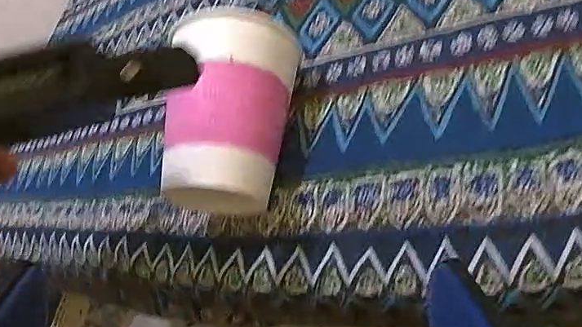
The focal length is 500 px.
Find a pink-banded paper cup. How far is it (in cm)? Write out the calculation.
Location: (223, 137)
Edge pixels: (166, 105), (287, 115)
Size in pixels = sqrt((287 - 166)**2 + (115 - 105)**2) = 121 px
Real size ~ 6.1 cm
Distance = focal length * real size / size in pixels = 500 * 6.1 / 121 = 25.2 cm
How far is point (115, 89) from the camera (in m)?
0.17
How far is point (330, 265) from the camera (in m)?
0.22
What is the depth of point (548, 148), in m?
0.18
